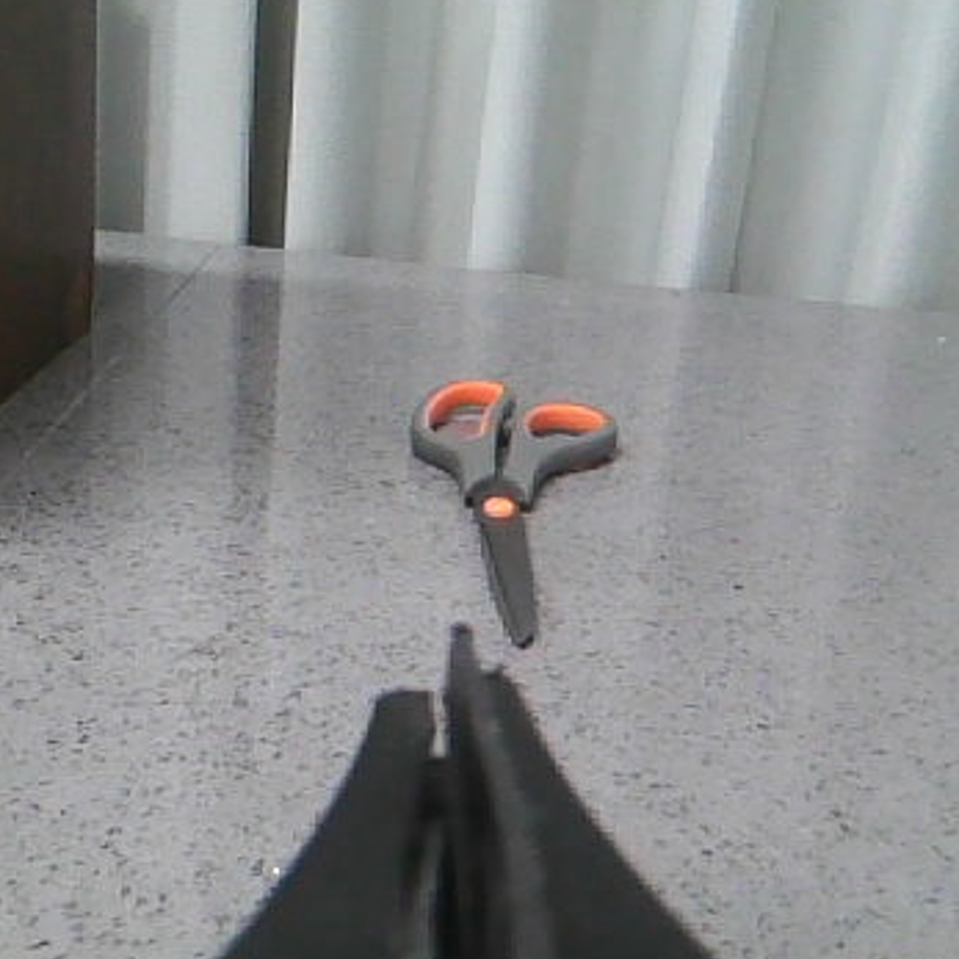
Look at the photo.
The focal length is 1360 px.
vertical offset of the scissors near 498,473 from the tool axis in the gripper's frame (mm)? Move the gripper 116 millimeters down.
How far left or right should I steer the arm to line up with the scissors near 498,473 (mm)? My estimate is 19 millimeters right.
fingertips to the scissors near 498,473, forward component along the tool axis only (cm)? I'd say 34.1 centimeters.
